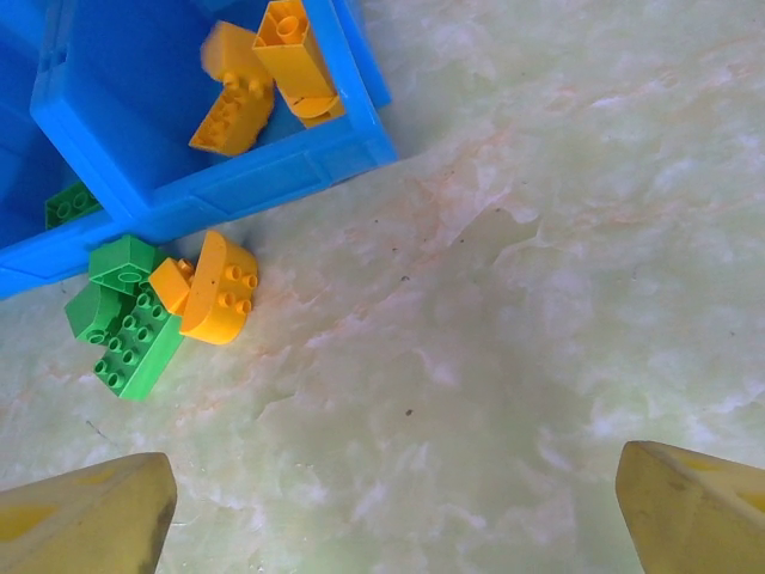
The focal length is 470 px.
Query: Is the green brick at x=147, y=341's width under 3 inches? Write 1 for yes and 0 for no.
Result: 1
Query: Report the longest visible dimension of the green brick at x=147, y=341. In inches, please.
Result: Roughly 2.3 inches at its longest.
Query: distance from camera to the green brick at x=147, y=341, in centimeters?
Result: Depth: 28.1 centimeters.
